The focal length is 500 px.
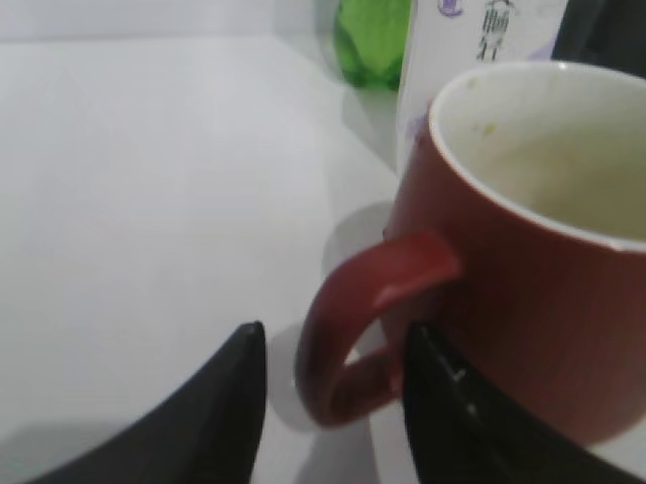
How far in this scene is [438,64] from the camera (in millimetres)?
204

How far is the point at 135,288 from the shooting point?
0.183 meters

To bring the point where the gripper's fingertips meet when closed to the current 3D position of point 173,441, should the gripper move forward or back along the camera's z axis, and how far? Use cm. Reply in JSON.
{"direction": "back", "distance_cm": 4.9}

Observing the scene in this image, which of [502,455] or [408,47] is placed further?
[408,47]

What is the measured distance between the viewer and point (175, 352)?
6.43 inches

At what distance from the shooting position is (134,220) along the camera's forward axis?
0.211 meters

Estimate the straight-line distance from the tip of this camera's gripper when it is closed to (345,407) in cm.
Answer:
2.2

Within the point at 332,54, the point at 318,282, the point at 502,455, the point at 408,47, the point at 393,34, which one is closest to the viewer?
the point at 502,455

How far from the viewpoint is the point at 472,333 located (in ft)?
0.392

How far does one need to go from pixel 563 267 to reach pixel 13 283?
181 mm

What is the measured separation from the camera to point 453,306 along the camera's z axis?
121 millimetres

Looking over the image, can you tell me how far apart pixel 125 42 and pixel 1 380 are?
252 millimetres

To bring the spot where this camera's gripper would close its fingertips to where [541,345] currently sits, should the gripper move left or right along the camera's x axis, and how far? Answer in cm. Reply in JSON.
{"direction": "right", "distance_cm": 4.5}

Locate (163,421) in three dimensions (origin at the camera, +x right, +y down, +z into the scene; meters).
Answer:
(-0.024, 0.030, 0.076)

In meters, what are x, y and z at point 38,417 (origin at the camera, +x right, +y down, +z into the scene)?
(-0.083, 0.056, 0.145)

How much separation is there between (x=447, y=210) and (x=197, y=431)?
7.2 cm

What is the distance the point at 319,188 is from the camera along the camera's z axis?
9.08 inches

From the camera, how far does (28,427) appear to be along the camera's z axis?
0.470 ft

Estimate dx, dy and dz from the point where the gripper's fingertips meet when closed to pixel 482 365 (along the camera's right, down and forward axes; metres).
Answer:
(0.036, -0.001, 0.002)

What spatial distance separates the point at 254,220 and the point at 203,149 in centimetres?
6.1

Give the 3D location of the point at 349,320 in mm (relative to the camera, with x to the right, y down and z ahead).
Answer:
(6, 21, 110)

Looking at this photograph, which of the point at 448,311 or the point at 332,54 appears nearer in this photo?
the point at 448,311

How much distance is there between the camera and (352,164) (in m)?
0.246

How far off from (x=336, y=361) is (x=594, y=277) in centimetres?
5.7

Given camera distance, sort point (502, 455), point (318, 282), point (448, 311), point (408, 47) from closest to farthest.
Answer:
1. point (502, 455)
2. point (448, 311)
3. point (318, 282)
4. point (408, 47)

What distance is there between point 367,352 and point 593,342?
0.236ft

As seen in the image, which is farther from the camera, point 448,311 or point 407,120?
point 407,120
